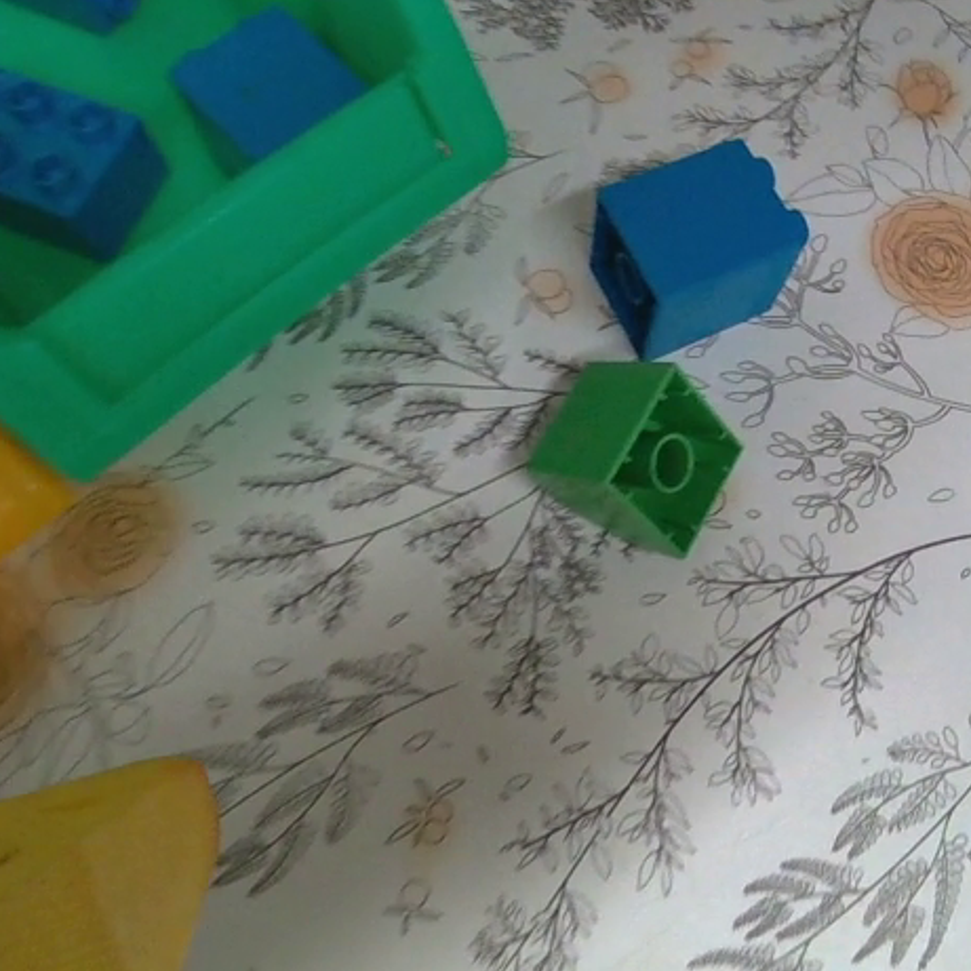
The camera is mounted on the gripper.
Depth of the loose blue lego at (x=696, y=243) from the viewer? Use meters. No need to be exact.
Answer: About 0.18 m.
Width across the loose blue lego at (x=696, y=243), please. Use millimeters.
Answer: About 49 mm.
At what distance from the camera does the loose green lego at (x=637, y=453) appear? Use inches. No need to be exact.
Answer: About 7 in.
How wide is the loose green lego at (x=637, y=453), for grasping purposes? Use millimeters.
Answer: About 42 mm.
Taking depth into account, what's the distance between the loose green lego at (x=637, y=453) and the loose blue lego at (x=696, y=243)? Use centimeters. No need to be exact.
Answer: About 5 cm.
